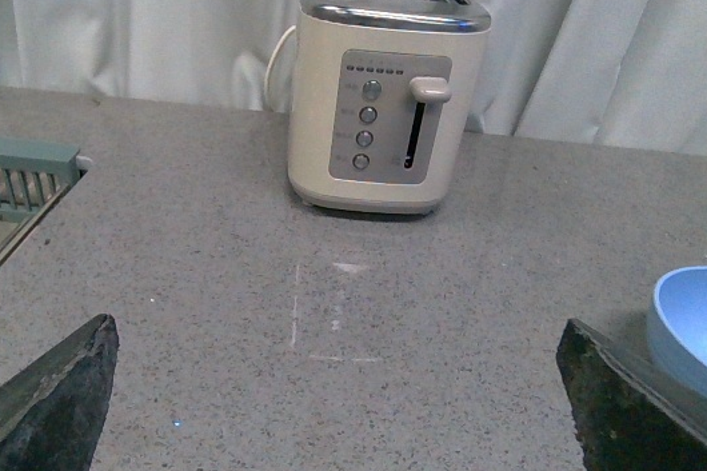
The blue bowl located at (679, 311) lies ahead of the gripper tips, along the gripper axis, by 219 mm.
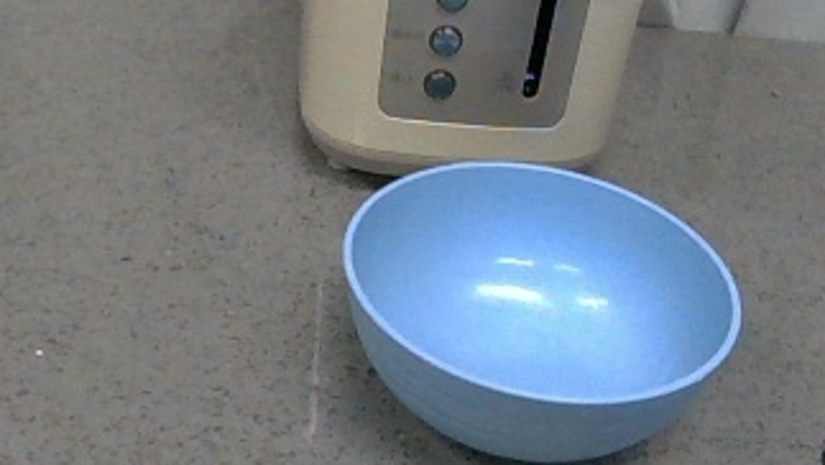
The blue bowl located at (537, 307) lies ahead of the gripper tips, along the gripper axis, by 264 mm.
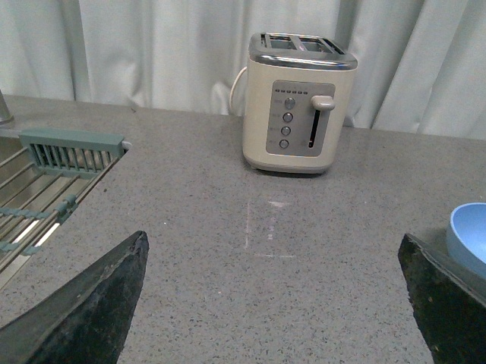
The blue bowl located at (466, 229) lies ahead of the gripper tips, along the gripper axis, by 221 mm.
